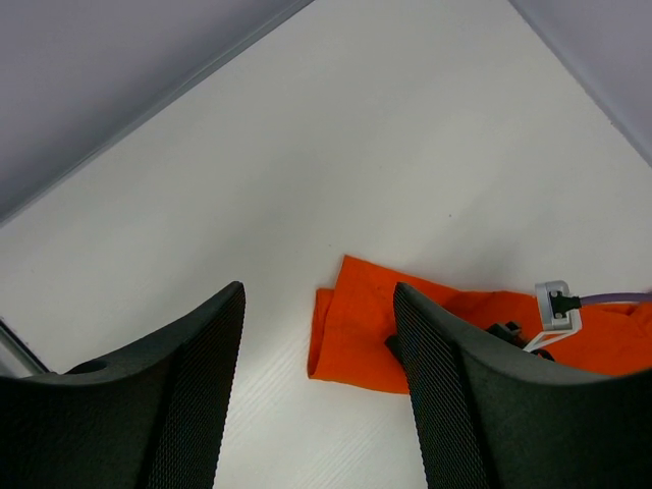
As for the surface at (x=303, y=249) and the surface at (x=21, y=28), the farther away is the surface at (x=303, y=249).
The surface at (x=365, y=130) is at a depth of 48 cm.
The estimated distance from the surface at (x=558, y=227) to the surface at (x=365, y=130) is 28 cm.
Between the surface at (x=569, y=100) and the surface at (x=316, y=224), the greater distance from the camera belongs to the surface at (x=569, y=100).
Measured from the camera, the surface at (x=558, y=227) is 50 cm away.
